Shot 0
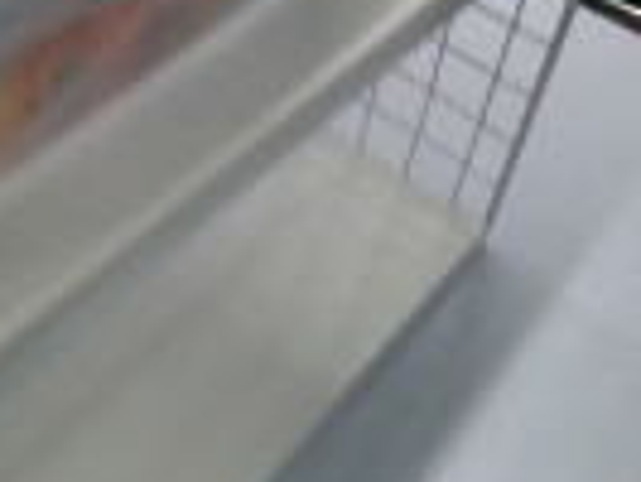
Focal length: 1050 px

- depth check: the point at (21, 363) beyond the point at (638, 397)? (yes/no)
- no
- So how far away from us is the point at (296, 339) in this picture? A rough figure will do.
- 0.41 m from the camera.
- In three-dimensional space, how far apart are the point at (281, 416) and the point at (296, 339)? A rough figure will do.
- Best guess: 0.04 m.
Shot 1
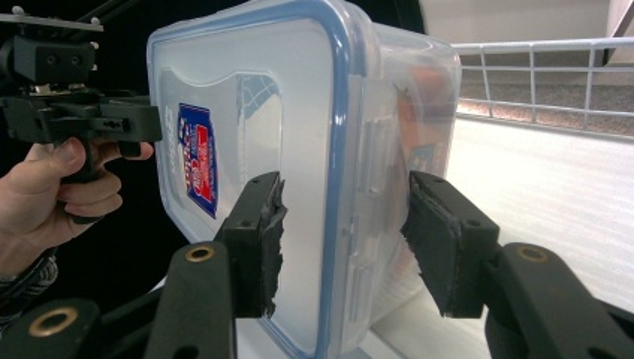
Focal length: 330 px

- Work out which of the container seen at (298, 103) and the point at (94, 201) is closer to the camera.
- Should be the container seen at (298, 103).
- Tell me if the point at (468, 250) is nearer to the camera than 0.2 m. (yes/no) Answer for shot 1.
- yes
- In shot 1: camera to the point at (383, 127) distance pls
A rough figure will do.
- The point at (383, 127) sits about 0.09 m away.
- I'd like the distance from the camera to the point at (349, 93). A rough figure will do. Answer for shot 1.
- Somewhere near 0.08 m.
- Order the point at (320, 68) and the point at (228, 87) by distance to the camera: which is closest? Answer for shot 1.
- The point at (320, 68), I think.
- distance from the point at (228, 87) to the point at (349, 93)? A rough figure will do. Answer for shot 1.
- roughly 0.10 m
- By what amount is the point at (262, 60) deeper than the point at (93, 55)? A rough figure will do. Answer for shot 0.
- Roughly 0.04 m.
